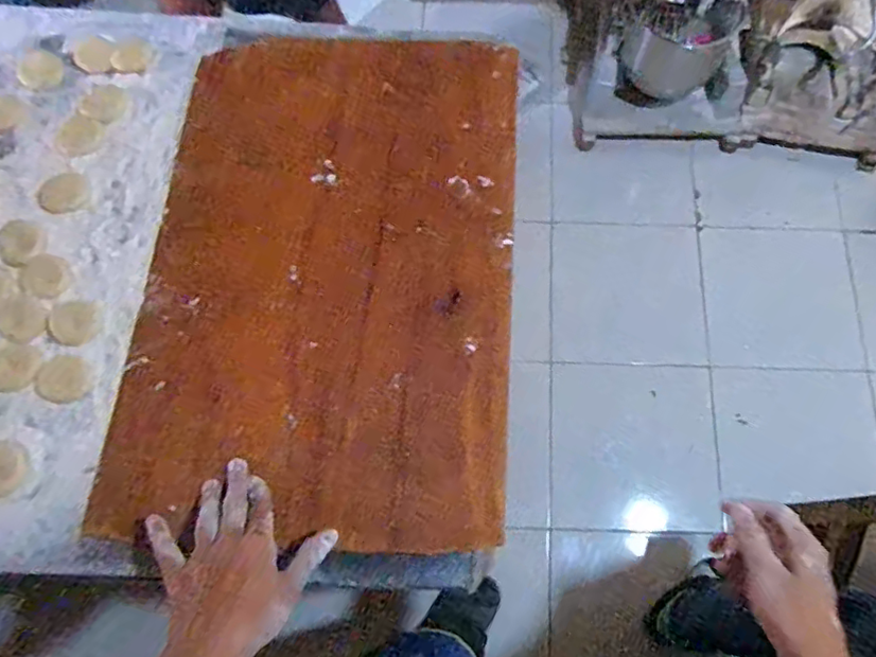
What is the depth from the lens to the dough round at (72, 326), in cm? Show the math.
Edges: (46, 323), (99, 323)
Physical size parallel to the image plane ≈ 5.2 cm
Size in pixels = 99 − 46 = 53 px
Focal length ≈ 620 px
Distance = focal length × physical size ÷ size in pixels = 620 × 5.2 ÷ 53 = 60.8 cm
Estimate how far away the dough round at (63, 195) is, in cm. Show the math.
Edges: (36, 194), (89, 194)
Physical size parallel to the image plane ≈ 5.6 cm
Size in pixels = 89 − 36 = 53 px
Distance = focal length × physical size ÷ size in pixels = 620 × 5.6 ÷ 53 = 65.5 cm
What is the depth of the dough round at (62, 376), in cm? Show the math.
Edges: (34, 379), (92, 379)
Physical size parallel to the image plane ≈ 5.6 cm
Size in pixels = 92 − 34 = 58 px
Distance = focal length × physical size ÷ size in pixels = 620 × 5.6 ÷ 58 = 59.9 cm
